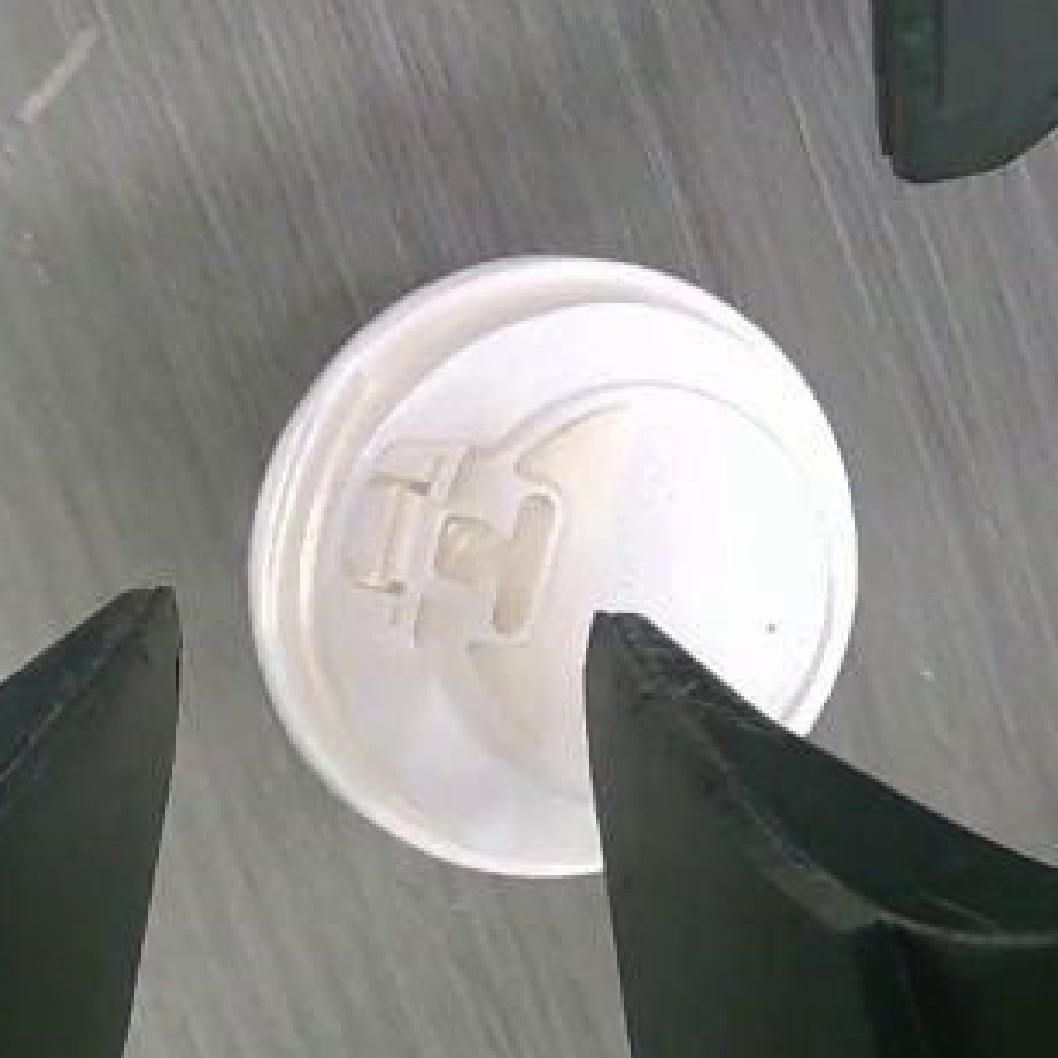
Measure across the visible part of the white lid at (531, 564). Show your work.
Physical size ≈ 8.6 cm
Opposite edges: (289, 727), (801, 383)
Size in the image = sqrt((801 - 289)^2 + (727 - 383)^2) = 617 px
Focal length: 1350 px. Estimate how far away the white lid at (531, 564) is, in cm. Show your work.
Depth = focal length * physical size / size in the image = 1350 * 8.6 / 617 = 18.8 cm
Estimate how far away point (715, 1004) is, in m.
0.090
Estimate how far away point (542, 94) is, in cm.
30.3
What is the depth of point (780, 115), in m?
0.313
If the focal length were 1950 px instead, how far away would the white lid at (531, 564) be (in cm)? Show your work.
Depth = focal length * physical size / size in the image = 1950 * 8.6 / 617 = 27.2 cm
